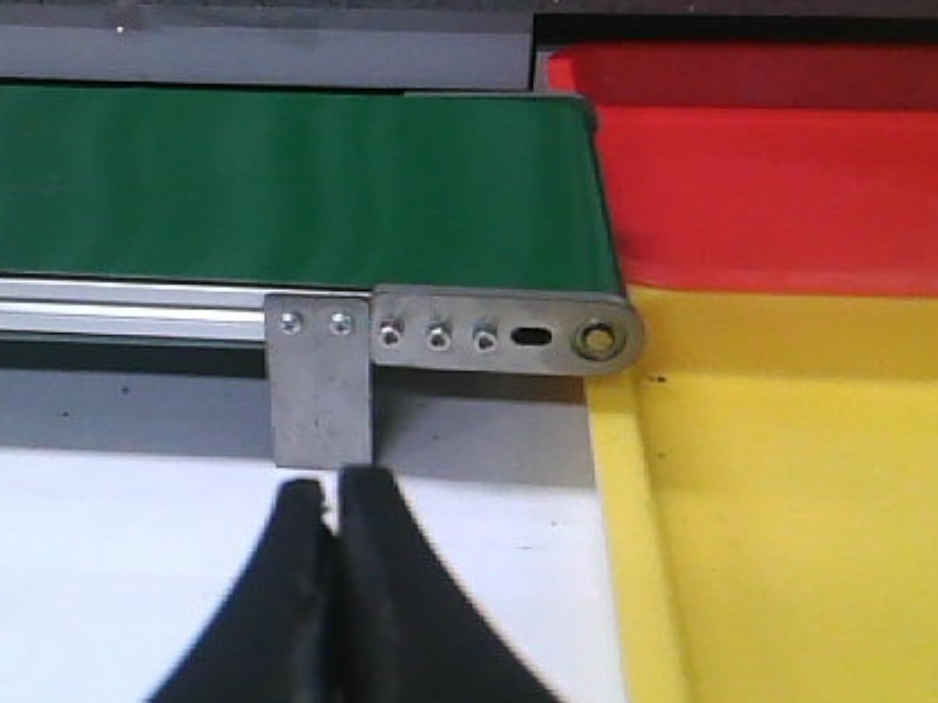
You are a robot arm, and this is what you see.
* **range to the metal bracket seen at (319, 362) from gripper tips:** 23 centimetres
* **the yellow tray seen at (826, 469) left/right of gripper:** right
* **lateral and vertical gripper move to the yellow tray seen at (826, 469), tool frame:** right 16 centimetres; down 12 centimetres
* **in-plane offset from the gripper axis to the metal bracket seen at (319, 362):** left 1 centimetre; down 8 centimetres
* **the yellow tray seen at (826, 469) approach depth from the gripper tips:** 22 centimetres
